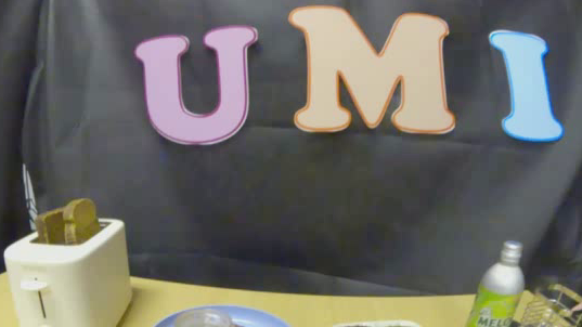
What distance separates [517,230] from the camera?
0.683 m

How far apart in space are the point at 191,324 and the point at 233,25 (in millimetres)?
787

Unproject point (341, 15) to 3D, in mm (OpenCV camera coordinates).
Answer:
(126, -390, 744)

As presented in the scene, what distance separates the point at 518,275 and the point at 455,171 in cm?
40.4

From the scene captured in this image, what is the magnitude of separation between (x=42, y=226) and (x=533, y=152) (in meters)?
0.967

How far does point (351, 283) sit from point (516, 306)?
1.597ft

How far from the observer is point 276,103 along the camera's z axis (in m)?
0.782

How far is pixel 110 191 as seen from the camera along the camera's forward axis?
2.793ft

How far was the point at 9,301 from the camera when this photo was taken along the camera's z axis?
0.437 meters

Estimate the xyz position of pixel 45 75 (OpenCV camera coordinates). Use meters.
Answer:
(-0.720, -0.338, 0.860)

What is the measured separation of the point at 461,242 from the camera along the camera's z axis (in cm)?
72.7

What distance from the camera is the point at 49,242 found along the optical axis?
401 mm

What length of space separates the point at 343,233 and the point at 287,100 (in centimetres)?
36.1

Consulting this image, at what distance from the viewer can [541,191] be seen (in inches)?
26.21

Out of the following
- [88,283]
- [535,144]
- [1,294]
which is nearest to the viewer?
[88,283]

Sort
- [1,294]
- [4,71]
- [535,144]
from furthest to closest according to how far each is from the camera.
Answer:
1. [4,71]
2. [535,144]
3. [1,294]

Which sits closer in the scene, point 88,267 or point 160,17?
point 88,267

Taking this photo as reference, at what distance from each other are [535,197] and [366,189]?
1.341 ft

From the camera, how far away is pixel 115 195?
0.849 metres

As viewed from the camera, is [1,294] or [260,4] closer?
[1,294]

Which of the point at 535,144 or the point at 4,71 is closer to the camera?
the point at 535,144

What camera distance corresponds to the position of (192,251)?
0.844 metres

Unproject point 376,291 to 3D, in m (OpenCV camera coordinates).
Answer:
(0.214, 0.340, 0.779)
